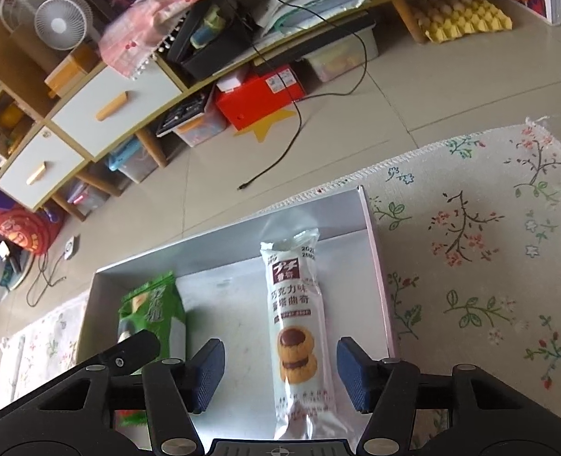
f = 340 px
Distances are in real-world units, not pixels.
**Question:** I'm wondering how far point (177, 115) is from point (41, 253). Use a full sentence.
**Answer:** The Euclidean distance from point (41, 253) to point (177, 115) measures 36.0 inches.

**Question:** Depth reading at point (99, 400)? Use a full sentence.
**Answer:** Relative to the camera, point (99, 400) sits at a depth of 2.5 inches.

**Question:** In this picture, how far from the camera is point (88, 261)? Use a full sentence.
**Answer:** The range from the camera to point (88, 261) is 40.3 inches.

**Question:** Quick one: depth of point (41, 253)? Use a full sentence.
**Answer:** The distance between the lens and point (41, 253) is 48.9 inches.

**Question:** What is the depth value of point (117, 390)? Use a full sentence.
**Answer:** Point (117, 390) sits 2.9 inches from the camera.

